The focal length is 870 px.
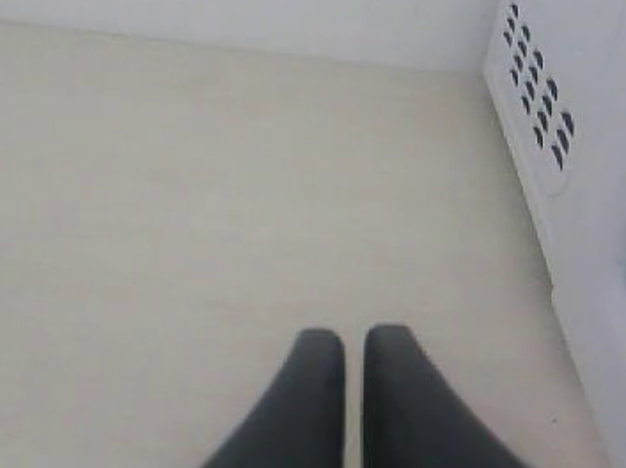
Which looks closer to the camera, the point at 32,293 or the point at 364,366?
the point at 364,366

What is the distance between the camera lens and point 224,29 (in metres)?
0.618

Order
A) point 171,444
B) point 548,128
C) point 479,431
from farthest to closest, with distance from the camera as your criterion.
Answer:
1. point 548,128
2. point 171,444
3. point 479,431

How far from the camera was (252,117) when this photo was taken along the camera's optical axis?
55.6 centimetres

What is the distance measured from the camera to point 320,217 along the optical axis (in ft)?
1.556

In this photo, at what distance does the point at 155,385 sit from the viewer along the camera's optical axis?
364mm

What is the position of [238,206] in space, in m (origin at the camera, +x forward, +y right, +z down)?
(0.474, -0.040, -0.015)

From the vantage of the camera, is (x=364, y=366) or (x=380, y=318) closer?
(x=364, y=366)

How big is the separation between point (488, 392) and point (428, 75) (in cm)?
31.6

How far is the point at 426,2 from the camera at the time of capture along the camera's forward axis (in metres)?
0.601

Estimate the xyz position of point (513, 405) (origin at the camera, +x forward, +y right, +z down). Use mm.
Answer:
(375, 86, 73)

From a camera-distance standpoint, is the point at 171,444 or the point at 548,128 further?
the point at 548,128

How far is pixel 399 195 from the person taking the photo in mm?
499

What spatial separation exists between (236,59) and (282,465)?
56.4 cm

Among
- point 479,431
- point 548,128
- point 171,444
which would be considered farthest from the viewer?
point 548,128

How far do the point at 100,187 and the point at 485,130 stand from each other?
0.831ft

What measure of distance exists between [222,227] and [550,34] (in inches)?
8.14

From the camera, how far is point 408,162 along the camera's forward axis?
53.1cm

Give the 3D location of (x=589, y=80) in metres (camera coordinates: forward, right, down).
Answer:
(0.402, 0.130, -0.072)

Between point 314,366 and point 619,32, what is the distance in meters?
0.316

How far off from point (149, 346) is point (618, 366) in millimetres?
195

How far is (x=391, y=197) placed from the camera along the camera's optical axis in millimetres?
496

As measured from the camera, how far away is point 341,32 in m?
0.617
